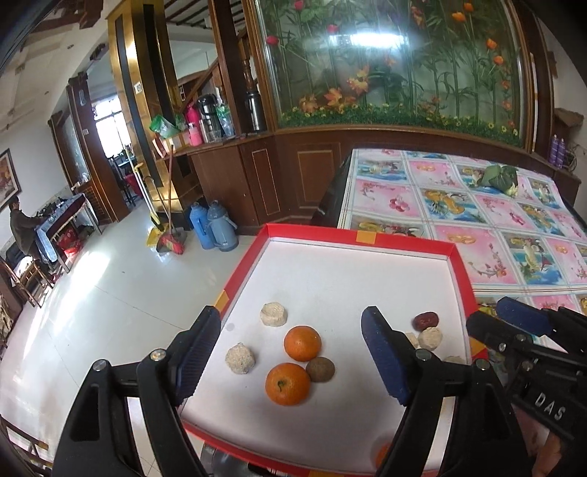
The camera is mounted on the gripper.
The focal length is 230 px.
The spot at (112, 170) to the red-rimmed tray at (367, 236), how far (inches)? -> Roughly 147.7 in.
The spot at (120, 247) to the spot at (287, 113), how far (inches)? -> Roughly 87.3 in.
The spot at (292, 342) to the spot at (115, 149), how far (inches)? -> Roughly 155.8 in.
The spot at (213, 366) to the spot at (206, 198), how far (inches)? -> Roughly 63.6 in.
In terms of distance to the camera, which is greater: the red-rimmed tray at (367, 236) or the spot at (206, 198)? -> That would be the spot at (206, 198).
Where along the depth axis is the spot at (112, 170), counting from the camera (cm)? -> Around 247.8 cm.
